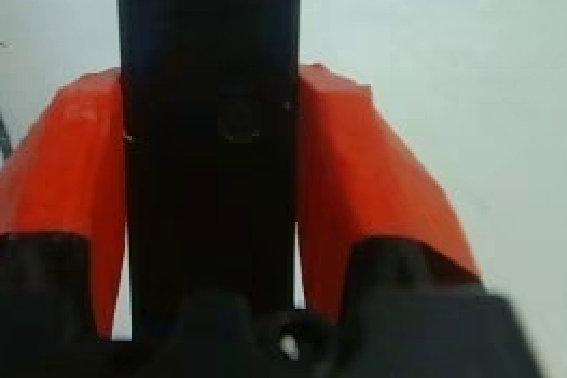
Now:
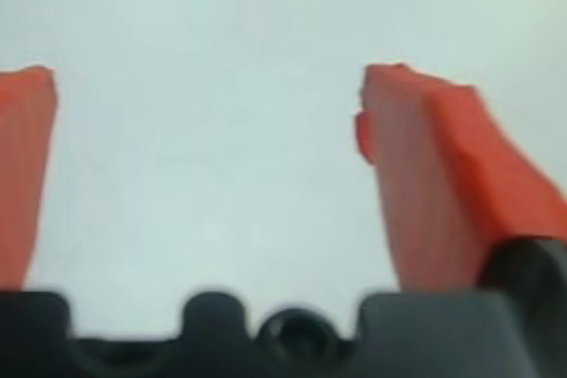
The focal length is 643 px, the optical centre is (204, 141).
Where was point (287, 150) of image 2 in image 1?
out of view
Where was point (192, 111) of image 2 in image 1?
out of view
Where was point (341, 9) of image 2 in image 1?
out of view
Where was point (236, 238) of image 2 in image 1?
hidden
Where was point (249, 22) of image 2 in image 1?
out of view
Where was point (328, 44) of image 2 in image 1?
out of view
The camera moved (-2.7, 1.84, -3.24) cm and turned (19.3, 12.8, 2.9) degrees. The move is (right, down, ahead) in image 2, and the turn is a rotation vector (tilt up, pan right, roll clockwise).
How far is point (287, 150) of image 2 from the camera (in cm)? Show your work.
Same point in image 1: out of view, so can't triangulate
Estimated depth ≈ 27.6 cm
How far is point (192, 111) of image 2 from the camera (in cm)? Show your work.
Same point in image 1: out of view, so can't triangulate
Estimated depth ≈ 26.8 cm
